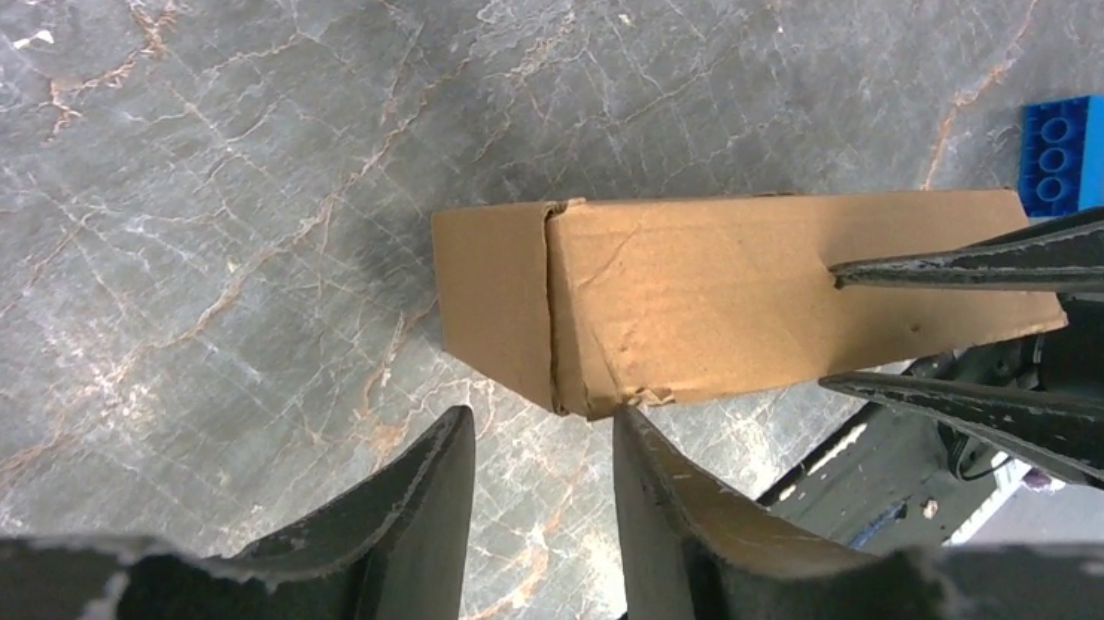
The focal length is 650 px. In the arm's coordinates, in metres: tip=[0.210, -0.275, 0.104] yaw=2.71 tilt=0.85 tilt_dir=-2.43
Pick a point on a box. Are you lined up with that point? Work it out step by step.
Box: pixel (625, 300)
Spot straight below the gripper: (432, 361)
Offset right in the picture ≈ 0.020 m
Offset up in the picture ≈ 0.027 m
Picture right, in the arm's axes = (cos(yaw), sin(yaw)) = (cos(2.71), sin(2.71)) = (-0.908, 0.418)
Picture up, in the arm's axes = (-sin(yaw), cos(yaw)) = (-0.418, -0.908)
Move = offset right · picture right + offset up · picture up = 0.020 · (-0.908, 0.418) + 0.027 · (-0.418, -0.908) = (-0.029, -0.016) m
New position = tip + move = (0.210, -0.275) + (-0.029, -0.016) = (0.181, -0.291) m
Distance to move = √((-0.029)² + (-0.016)²) = 0.033 m
Lined up (within 0.02 m)? 0.033 ≥ 0.02, so no
